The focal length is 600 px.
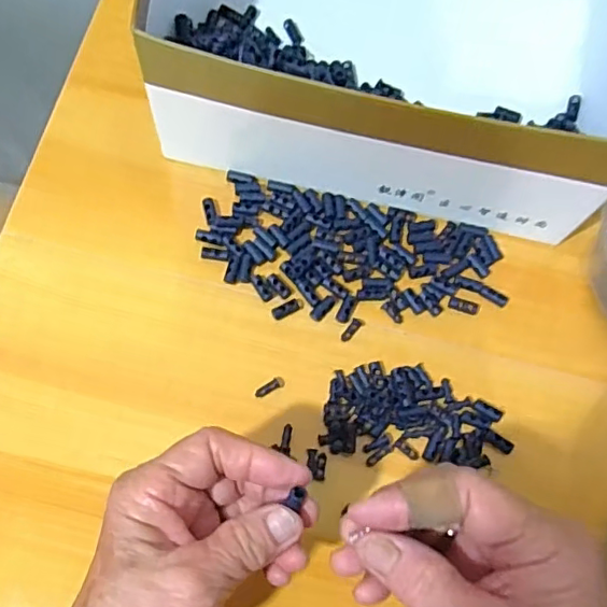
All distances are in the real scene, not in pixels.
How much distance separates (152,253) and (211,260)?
1.60 inches

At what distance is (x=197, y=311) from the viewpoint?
0.40 m

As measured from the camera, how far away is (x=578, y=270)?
431 millimetres

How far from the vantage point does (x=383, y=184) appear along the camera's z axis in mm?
417

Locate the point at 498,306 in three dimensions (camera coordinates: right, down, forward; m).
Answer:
(0.130, 0.004, 0.416)

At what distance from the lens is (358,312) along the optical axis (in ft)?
1.33

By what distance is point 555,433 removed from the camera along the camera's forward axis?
38.3cm

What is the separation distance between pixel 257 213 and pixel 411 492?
0.795ft

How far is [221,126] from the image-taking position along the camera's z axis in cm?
40.8

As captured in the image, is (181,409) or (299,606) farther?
(181,409)

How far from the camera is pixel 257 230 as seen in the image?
0.42m

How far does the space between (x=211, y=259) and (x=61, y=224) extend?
105 mm

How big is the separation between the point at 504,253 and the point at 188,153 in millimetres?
227

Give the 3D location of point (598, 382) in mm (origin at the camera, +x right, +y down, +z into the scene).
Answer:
(191, 53, 400)

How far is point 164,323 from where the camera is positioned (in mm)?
392

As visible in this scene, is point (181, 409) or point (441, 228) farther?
point (441, 228)

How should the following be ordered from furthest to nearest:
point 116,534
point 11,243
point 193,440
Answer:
point 11,243
point 193,440
point 116,534

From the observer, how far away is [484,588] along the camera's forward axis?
231 millimetres

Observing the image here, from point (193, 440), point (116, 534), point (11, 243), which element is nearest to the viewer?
point (116, 534)

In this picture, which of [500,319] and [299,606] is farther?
[500,319]

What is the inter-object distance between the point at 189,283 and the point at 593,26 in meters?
0.36

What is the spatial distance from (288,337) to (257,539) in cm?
16.2

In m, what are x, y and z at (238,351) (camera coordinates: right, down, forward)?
(-0.043, 0.032, 0.390)
